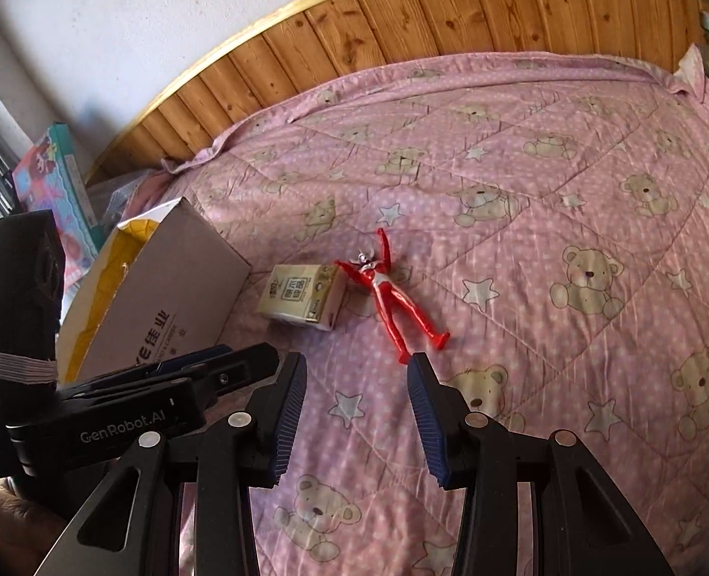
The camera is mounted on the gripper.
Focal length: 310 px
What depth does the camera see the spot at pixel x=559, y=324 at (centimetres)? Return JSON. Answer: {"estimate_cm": 17.8}
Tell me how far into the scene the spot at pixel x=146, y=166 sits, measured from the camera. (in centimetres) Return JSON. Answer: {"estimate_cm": 75.2}
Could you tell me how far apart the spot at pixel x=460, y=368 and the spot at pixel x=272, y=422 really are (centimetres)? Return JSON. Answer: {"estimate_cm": 15.0}
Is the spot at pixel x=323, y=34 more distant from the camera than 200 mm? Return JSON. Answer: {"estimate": true}
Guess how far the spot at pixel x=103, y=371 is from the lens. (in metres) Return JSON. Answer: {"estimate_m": 0.191}
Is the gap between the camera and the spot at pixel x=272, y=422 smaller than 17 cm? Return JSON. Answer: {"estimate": true}
